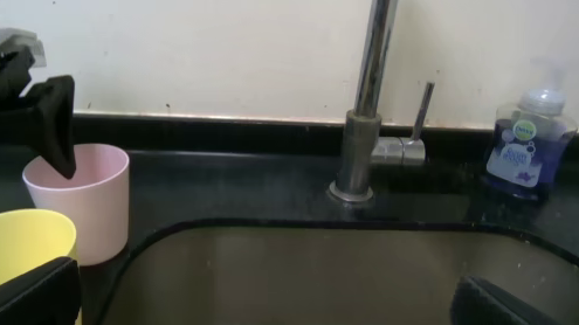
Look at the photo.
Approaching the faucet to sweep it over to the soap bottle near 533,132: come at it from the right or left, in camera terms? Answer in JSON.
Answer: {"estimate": "left"}
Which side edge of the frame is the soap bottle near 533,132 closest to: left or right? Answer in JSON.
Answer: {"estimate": "right"}
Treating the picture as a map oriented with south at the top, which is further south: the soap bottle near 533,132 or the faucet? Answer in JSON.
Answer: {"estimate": "the soap bottle"}
